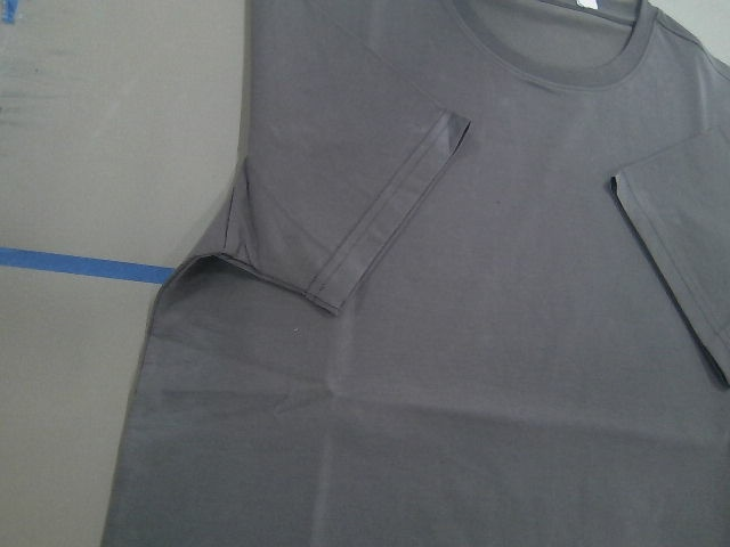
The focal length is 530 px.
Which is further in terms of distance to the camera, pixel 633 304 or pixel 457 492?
pixel 633 304

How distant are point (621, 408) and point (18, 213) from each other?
38.8 centimetres

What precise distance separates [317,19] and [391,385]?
0.258 m

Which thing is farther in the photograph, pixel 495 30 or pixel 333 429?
pixel 495 30

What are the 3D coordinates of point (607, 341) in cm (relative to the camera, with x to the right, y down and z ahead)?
(16.6, 4.5, 36.5)

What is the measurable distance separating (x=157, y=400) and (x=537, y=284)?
0.250 meters

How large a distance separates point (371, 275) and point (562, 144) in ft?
0.616

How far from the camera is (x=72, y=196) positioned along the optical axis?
303 mm

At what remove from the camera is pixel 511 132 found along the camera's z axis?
0.391 m

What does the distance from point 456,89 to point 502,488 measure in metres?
0.275

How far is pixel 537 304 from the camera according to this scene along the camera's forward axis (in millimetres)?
359

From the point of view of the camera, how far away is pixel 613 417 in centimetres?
35.1

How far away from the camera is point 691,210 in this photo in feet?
1.353

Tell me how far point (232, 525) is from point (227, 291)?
0.128 meters

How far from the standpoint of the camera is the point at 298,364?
1.017 ft

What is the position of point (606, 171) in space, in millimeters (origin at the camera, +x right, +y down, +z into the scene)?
(183, -80, 404)

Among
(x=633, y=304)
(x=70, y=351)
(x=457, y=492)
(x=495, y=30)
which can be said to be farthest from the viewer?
(x=495, y=30)

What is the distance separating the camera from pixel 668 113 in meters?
0.436

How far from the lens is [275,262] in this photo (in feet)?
1.052

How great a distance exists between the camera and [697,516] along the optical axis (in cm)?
34.8

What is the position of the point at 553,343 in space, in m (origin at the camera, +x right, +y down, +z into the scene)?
(0.126, 0.045, 0.354)

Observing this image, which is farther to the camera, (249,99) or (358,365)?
(249,99)

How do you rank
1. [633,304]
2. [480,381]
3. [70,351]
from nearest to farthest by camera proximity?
[70,351] → [480,381] → [633,304]
